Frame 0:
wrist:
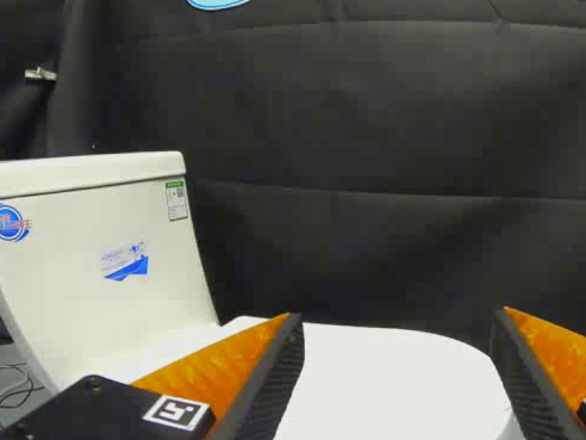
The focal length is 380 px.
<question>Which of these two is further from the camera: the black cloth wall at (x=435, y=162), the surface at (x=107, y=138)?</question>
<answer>the surface at (x=107, y=138)</answer>
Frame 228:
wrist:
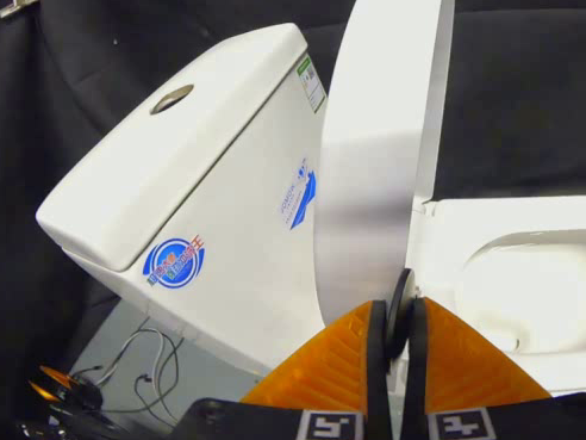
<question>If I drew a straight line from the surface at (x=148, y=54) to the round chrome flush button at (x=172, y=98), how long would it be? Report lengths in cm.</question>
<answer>73.4 cm</answer>
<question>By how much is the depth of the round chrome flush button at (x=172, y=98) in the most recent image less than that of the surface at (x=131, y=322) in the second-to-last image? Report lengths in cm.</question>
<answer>16.2 cm</answer>
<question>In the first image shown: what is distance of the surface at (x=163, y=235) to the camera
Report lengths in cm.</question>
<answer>58.7 cm</answer>
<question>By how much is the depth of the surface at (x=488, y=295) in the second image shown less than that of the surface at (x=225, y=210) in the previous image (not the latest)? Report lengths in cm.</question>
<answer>33.6 cm</answer>
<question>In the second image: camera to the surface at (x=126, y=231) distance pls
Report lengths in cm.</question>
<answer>24.4 cm</answer>
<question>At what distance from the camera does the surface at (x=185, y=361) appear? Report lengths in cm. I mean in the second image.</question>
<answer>100.2 cm</answer>
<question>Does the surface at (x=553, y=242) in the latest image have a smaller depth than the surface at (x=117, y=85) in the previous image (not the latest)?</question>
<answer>yes</answer>
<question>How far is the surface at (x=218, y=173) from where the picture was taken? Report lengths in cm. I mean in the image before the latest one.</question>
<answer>90.7 cm</answer>
